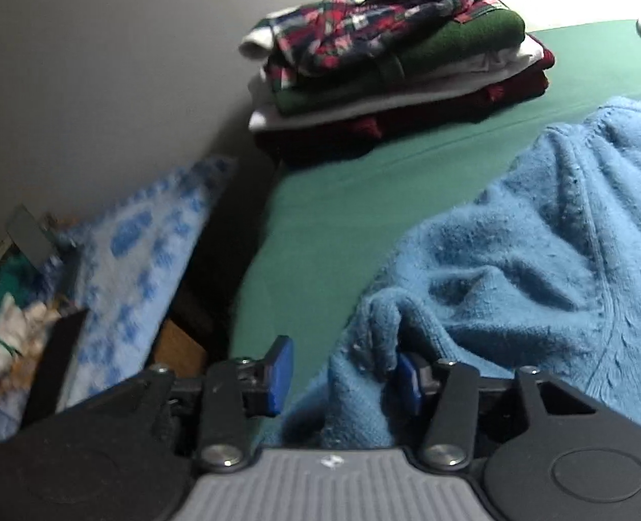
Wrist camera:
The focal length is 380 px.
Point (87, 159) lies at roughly 58.1 centimeters from the camera.
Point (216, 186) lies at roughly 46.1 centimeters from the camera.
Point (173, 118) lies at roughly 52.9 centimeters from the camera.
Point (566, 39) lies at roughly 34.1 centimeters from the camera.
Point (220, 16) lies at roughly 42.0 centimeters from the camera.
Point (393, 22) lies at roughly 24.6 centimeters from the camera.
